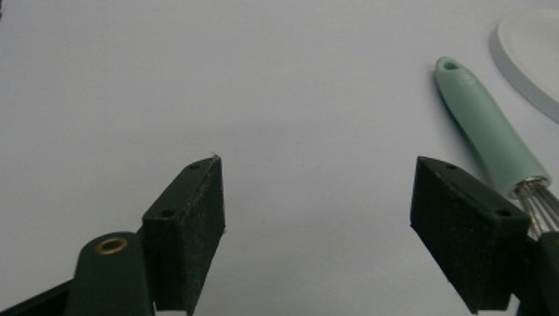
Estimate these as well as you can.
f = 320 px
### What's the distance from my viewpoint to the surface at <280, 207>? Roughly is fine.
16 centimeters.

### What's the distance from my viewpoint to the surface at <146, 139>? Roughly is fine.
18 centimeters.

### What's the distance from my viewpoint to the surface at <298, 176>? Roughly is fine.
17 centimeters.

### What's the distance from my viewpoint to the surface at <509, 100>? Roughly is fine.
24 centimeters.

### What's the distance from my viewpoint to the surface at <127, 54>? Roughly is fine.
22 centimeters.

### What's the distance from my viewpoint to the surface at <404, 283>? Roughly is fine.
14 centimeters.

